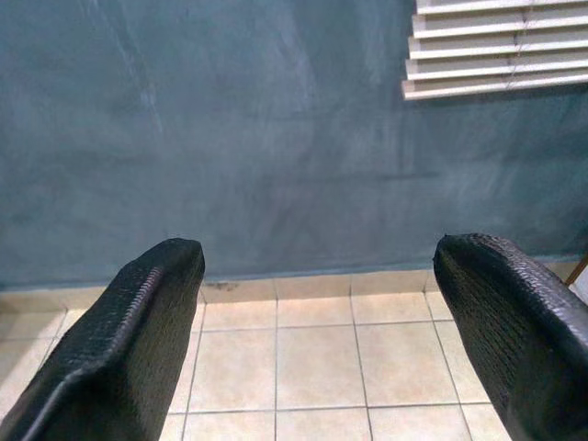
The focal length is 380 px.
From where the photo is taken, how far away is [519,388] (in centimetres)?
6.7

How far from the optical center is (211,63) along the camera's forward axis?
540 mm

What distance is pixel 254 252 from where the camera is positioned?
0.838 m

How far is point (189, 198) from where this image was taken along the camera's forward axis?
2.362ft

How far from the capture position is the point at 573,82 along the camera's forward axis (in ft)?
1.709

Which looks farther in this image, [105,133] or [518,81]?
[105,133]

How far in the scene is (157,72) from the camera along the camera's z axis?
54.7 centimetres

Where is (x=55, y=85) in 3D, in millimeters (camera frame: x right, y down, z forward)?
(-364, -202, 561)

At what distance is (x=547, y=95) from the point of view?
57.9cm

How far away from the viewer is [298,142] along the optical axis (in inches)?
25.01

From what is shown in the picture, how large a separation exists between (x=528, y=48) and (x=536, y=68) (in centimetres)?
3.4

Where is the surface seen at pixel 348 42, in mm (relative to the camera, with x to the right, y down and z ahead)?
(72, -247, 520)

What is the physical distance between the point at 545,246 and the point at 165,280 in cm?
98.5

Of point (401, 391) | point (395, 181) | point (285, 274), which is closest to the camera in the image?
point (395, 181)

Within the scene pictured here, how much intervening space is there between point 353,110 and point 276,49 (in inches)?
5.98

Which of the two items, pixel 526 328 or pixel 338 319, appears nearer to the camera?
pixel 526 328

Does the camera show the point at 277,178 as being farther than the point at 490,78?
Yes

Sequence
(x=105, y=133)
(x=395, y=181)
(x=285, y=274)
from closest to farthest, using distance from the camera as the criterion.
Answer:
(x=105, y=133) → (x=395, y=181) → (x=285, y=274)

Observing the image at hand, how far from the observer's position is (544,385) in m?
0.061

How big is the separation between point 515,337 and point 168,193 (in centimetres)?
70.5

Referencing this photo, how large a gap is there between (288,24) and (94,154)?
39.9 centimetres

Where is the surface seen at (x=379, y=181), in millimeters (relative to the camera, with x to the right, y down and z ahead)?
(155, -71, 700)

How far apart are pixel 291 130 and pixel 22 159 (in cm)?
47.6
